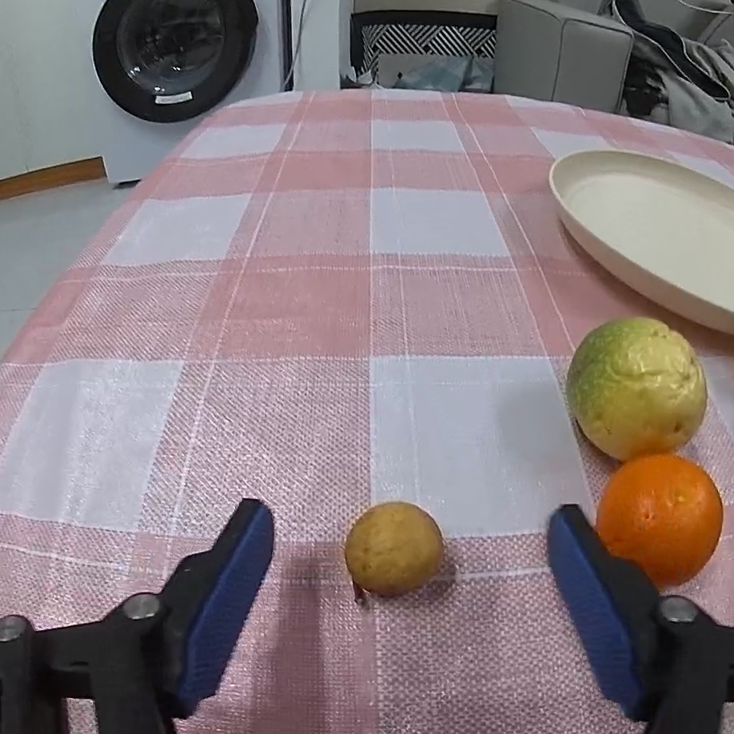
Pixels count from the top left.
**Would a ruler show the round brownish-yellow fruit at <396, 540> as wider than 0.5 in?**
Yes

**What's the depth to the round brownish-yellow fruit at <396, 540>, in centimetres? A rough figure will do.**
12 cm

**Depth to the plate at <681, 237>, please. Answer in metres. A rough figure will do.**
0.28 m

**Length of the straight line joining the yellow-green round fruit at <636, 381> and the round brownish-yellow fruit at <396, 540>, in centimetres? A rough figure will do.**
8 cm

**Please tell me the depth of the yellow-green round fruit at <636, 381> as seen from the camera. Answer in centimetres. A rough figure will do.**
13 cm

